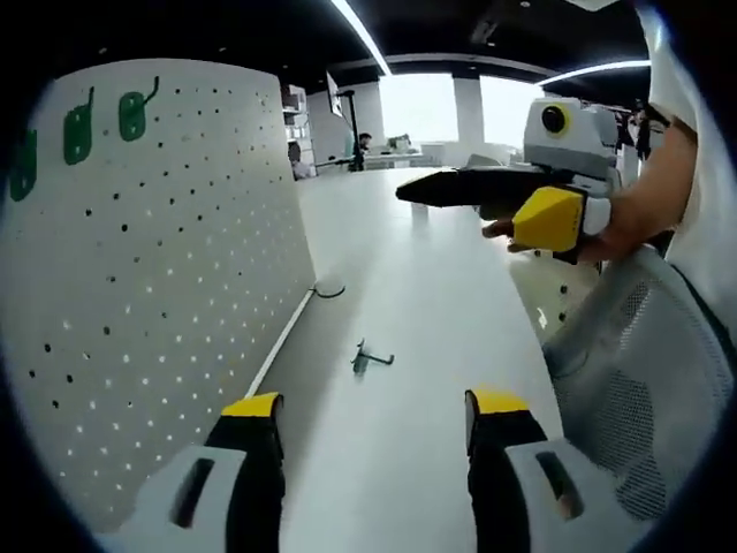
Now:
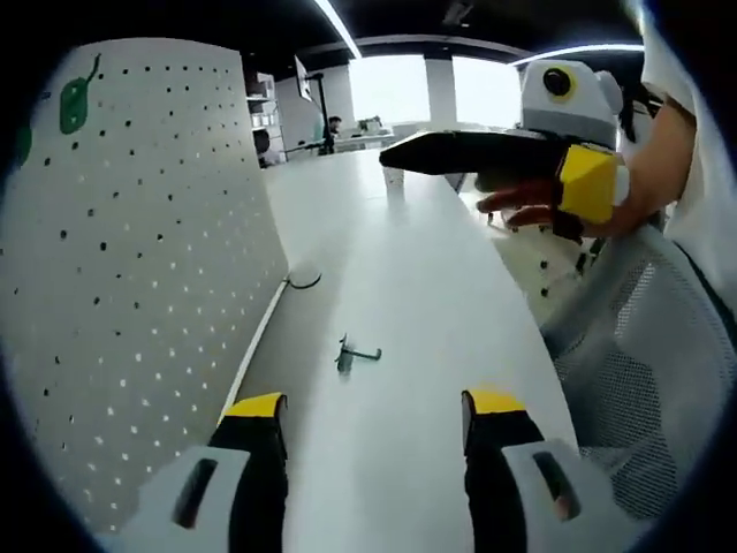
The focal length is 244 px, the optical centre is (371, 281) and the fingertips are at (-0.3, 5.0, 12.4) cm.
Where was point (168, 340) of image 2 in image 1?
[191, 346]
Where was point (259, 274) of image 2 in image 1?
[289, 282]
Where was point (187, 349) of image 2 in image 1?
[207, 356]
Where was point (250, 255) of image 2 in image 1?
[282, 263]
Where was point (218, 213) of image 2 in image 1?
[255, 224]
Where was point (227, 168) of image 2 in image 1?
[266, 184]
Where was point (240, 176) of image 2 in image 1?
[277, 192]
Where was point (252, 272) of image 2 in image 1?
[283, 279]
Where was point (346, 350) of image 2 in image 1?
[363, 354]
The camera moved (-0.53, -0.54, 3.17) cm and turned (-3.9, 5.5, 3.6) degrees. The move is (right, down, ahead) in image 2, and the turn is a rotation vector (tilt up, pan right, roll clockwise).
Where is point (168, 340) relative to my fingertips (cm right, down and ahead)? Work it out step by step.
Same point in image 1: (191, 346)
Lens distortion: too large to triangulate
Depth by eye ≈ 14.3 cm
Right of the camera ≈ -16.6 cm
Down from the camera ≈ 4.8 cm
Offset = (right, down, depth) − fingertips = (-16.6, 4.8, 14.3) − (-0.3, 5.0, 12.4) = (-16.3, -0.2, 1.9) cm
Between the fingers? no
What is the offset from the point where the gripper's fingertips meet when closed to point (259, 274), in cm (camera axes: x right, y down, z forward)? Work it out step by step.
Same point in image 1: (289, 282)
Lens distortion: small
Corrected for the turn = (289, 282) rotated by (3.9, -5.5, -3.6) degrees = (262, 271)
Parallax in x = 262 − 259 = 3 px, too small to triangulate
Depth by eye ≈ 30.2 cm
Right of the camera ≈ -15.0 cm
Down from the camera ≈ -0.9 cm
Offset = (right, down, depth) − fingertips = (-15.0, -0.9, 30.2) − (-0.3, 5.0, 12.4) = (-14.7, -5.9, 17.8) cm
Between the fingers? no
